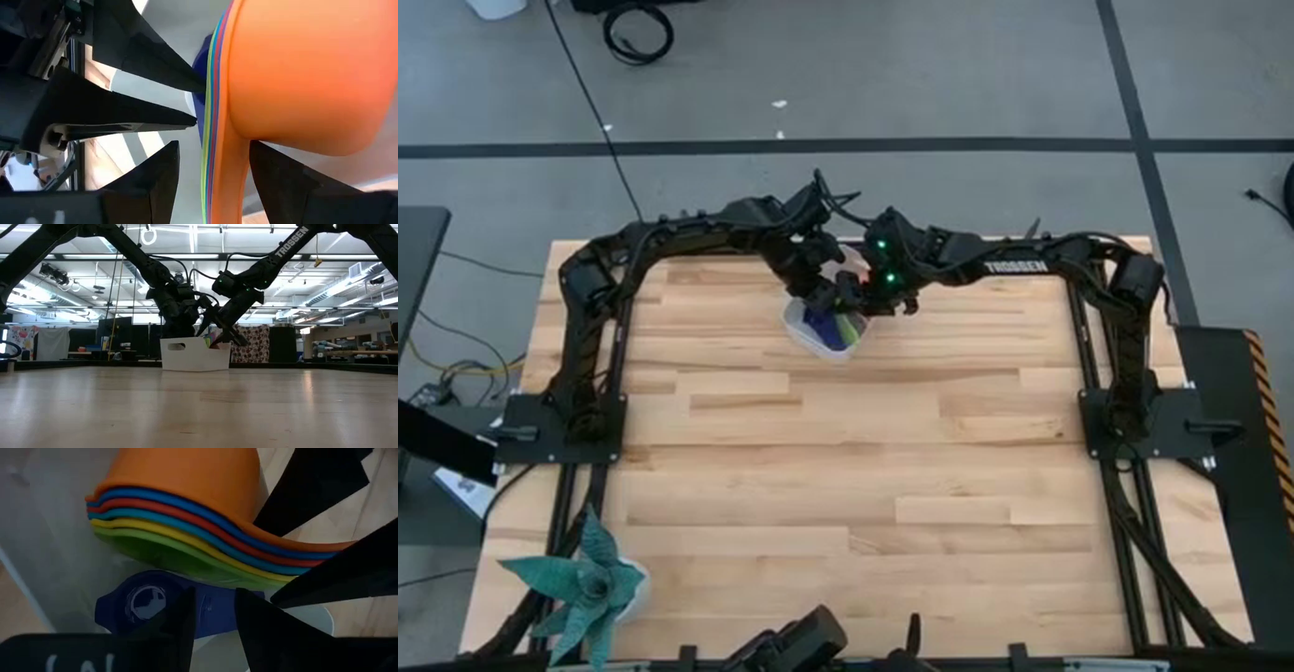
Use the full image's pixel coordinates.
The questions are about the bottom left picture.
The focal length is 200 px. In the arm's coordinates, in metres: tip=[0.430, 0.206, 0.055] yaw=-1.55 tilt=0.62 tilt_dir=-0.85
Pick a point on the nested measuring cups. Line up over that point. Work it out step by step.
Nested measuring cups: pixel (186, 522)
Going straight down, the gripper lands at: (211, 595)
Error right in the picture ~ -0.030 m
Error up in the picture ~ 0.033 m
Picture right, in the arm's axes = (cos(yaw), sin(yaw)) = (cos(-1.55), sin(-1.55)) = (0.021, -1.000)
Picture up, in the arm's axes = (-sin(yaw), cos(yaw)) = (1.000, 0.021)
Move = error right * picture right + error up * picture up = -0.030 * (0.021, -1.000) + 0.033 * (1.000, 0.021) = (0.032, 0.031) m
Target = tip + move = (0.430, 0.206) + (0.032, 0.031) = (0.462, 0.237) m
Length of the move = sqrt(0.032**2 + 0.031**2) = 0.045 m
Lined up already (within 0.02 m)? 0.045 >= 0.02, so no
